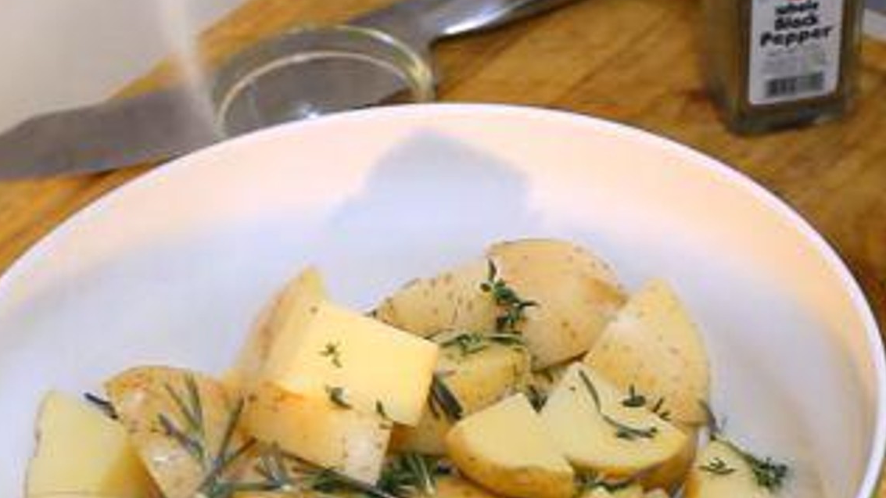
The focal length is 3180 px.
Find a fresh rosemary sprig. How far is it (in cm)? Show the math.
Pixel: (611, 420)
Opposite edges: (578, 372), (646, 439)
Apparent size = √((646 - 578)² + (439 - 372)²) = 95 px
Real size ≈ 2.4 cm
Distance from the camera = focal length · real size / apparent size = 3180 · 2.4 / 95 = 80.3 cm
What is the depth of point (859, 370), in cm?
79.4
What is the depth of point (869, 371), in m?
0.785
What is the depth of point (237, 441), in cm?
81.5
